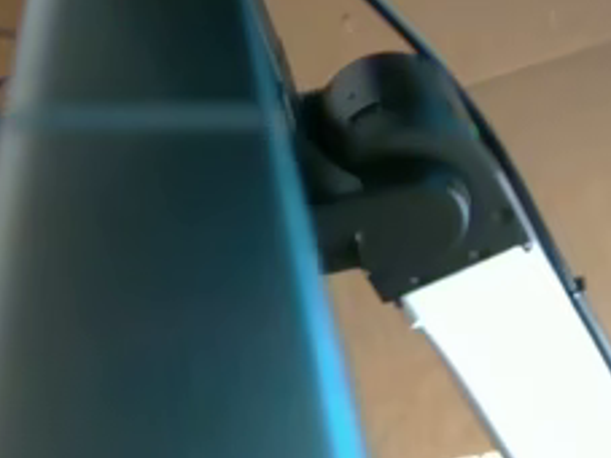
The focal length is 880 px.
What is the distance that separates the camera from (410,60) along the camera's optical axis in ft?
1.12

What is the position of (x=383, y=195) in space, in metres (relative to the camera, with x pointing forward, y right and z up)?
(0.295, 0.024, 0.011)

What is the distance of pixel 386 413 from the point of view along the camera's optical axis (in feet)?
3.57

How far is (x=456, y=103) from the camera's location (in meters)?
0.33

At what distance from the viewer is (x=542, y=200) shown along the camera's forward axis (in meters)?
1.04

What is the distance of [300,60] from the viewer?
1045 millimetres

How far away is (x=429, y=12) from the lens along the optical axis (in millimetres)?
1015

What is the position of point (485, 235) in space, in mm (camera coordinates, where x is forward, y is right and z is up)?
(318, 60, -2)

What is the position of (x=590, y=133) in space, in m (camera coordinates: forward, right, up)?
(1.020, 0.306, 0.108)

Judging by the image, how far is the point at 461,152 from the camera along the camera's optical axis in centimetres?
30.2

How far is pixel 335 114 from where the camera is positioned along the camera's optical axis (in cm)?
32.2

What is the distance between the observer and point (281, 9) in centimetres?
103.7

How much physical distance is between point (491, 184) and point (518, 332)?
6.9 cm
